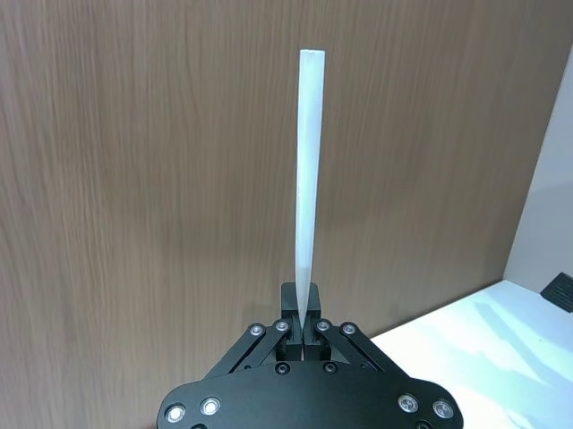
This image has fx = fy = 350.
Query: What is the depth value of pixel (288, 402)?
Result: About 10.4 cm from the camera.
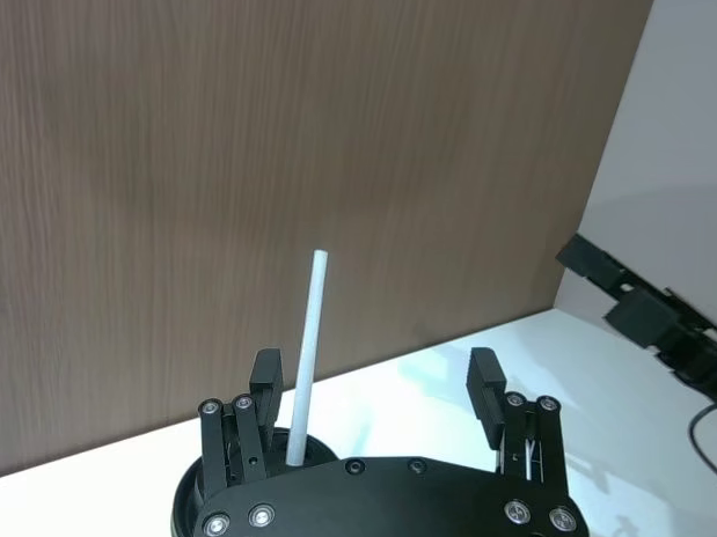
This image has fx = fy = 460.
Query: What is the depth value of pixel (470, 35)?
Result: About 43.6 cm from the camera.
